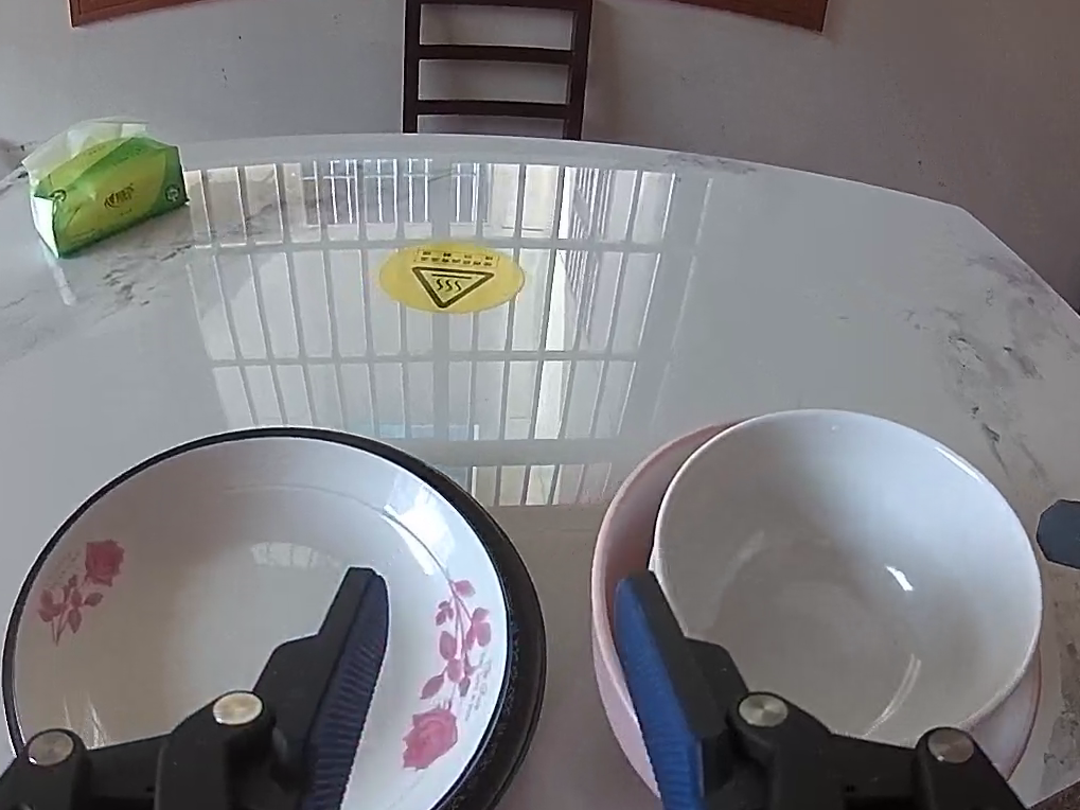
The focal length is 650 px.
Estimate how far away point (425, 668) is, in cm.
20.7
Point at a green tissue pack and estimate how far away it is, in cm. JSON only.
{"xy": [100, 177], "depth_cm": 45.0}
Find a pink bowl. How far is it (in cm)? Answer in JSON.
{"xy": [624, 536], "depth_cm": 17.0}
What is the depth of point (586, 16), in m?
1.050
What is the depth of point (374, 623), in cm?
10.2
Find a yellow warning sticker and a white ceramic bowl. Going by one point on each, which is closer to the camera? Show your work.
Yellow warning sticker: pixel (442, 278), depth ≈ 43.7 cm
White ceramic bowl: pixel (860, 569), depth ≈ 17.9 cm
Compare the depths: 17.9 < 43.7
Closer: white ceramic bowl
